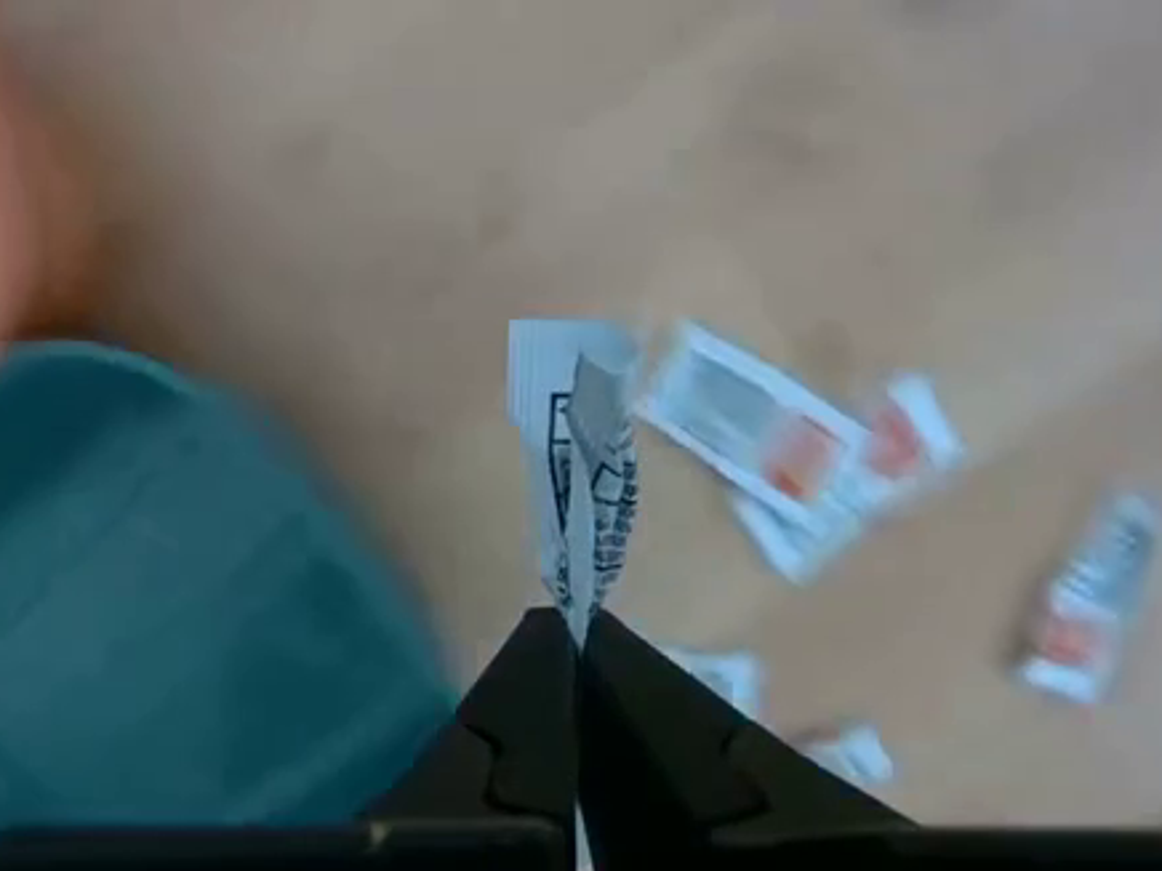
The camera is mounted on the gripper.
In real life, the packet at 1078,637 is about 64 millimetres long.
